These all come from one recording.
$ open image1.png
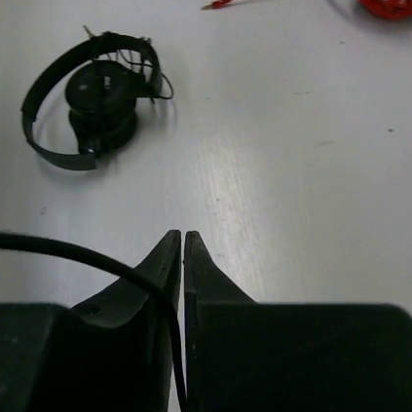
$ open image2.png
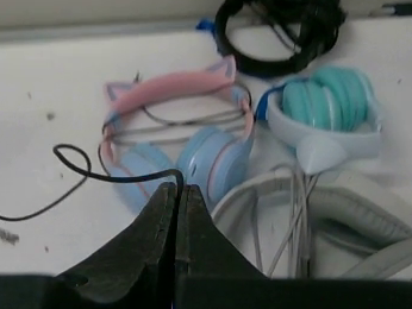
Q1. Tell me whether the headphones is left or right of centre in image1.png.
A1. Left

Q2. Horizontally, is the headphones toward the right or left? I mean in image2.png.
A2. Right

